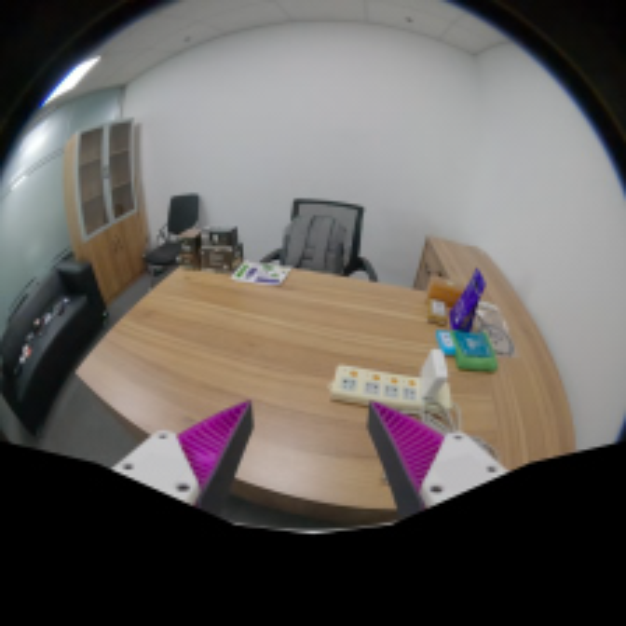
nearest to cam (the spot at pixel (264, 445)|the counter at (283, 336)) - the spot at pixel (264, 445)
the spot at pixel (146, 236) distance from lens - 206cm
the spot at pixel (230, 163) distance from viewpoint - 163cm
